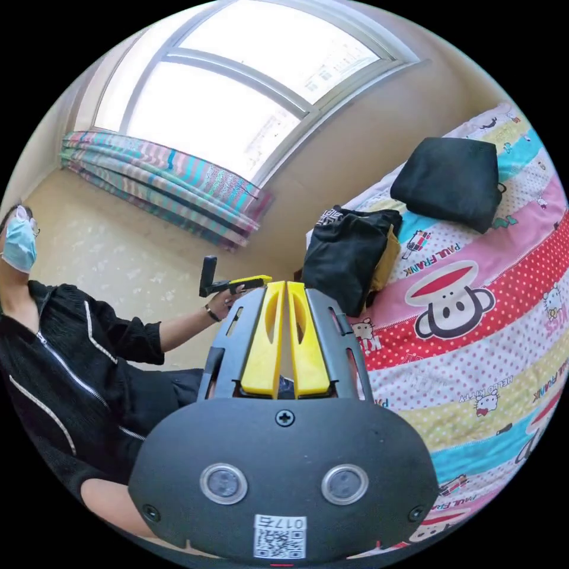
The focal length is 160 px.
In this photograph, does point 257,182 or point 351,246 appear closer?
point 351,246

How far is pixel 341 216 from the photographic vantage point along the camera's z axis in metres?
0.463

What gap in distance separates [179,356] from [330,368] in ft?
3.656

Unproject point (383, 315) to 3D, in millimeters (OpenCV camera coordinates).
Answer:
(266, 68, 392)

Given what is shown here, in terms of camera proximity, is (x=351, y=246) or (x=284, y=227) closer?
(x=351, y=246)

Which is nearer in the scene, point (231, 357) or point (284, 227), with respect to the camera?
point (231, 357)

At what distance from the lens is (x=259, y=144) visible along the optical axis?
862 millimetres

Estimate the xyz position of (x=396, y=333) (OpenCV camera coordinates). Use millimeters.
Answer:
(277, 106, 343)

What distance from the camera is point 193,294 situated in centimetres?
106.3

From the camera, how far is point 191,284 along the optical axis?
1.077 metres

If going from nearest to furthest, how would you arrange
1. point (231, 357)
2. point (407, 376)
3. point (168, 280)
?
point (231, 357) → point (407, 376) → point (168, 280)

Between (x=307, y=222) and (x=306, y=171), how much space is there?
15.45 inches

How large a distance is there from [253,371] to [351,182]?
3.844 feet

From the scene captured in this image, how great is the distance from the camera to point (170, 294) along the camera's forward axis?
3.163ft

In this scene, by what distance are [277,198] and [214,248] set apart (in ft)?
2.070

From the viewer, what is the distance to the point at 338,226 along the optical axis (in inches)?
17.53

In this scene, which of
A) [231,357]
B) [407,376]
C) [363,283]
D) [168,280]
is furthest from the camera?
[168,280]

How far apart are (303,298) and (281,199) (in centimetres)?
113.8

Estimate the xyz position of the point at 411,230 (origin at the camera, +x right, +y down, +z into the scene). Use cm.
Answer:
(37.4, -17.3, 37.9)

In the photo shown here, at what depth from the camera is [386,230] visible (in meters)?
0.353

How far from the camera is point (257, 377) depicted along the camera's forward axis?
0.062m

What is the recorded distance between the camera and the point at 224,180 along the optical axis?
0.931 meters

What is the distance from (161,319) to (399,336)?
46.85 inches
